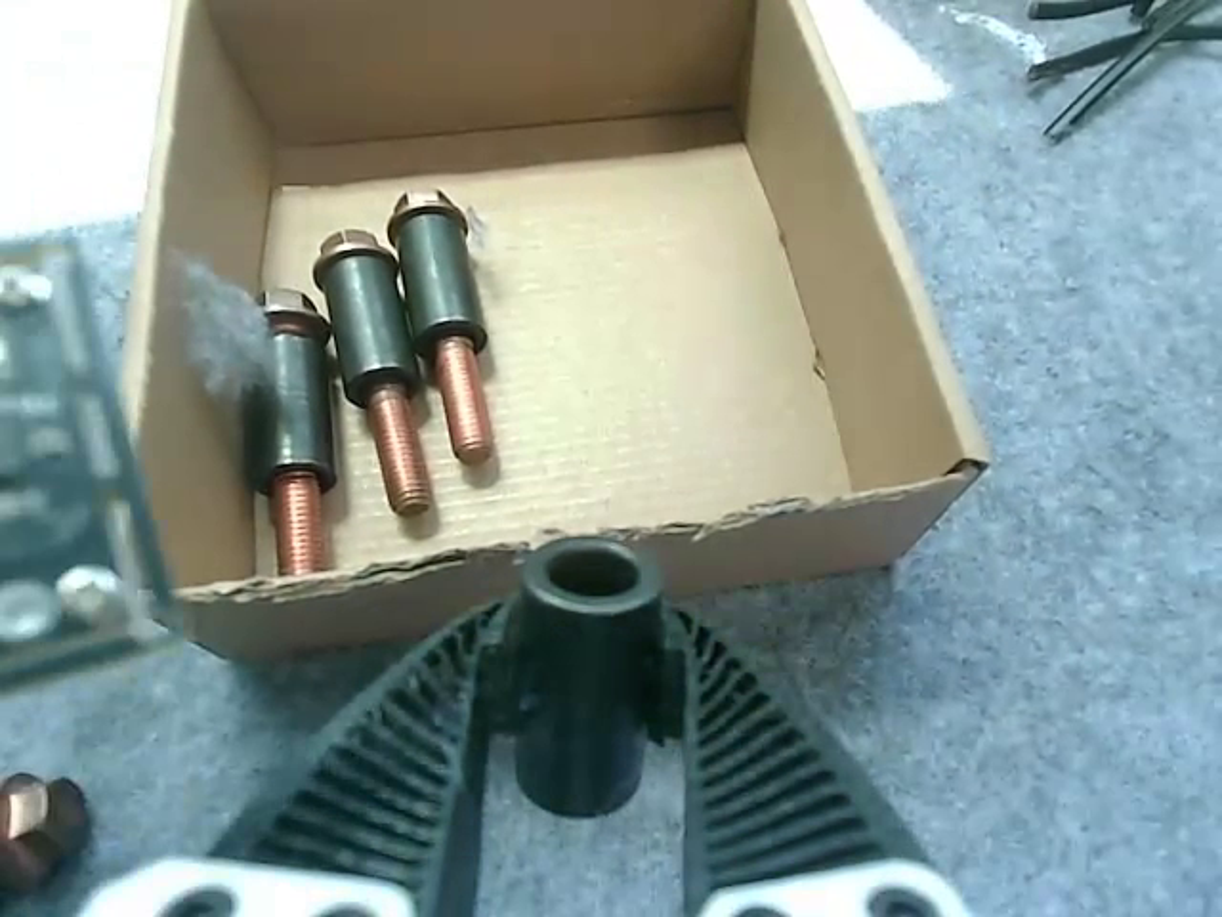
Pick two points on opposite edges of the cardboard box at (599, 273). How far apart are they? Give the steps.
True span ≈ 15.2 cm
Edges: (128, 342), (897, 230)
Span in the image = √((897 - 128)² + (342 - 230)²) = 777 px
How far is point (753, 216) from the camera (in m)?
0.247
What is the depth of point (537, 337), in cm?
22.4
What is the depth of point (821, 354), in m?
0.222
